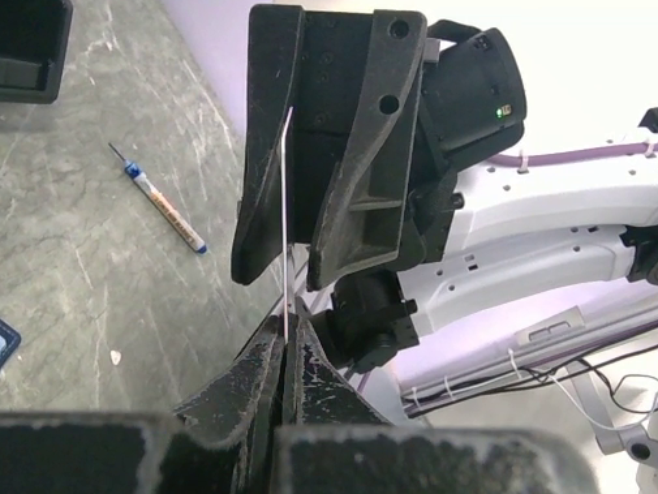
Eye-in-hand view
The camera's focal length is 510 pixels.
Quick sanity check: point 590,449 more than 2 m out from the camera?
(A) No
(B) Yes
(A) No
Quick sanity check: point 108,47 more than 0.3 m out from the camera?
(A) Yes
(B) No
(A) Yes
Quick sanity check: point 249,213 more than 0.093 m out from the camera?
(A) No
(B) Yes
(B) Yes
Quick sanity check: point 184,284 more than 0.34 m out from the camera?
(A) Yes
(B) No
(A) Yes
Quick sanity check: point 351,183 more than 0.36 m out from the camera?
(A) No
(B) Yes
(A) No
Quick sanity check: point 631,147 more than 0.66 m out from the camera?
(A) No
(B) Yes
(A) No
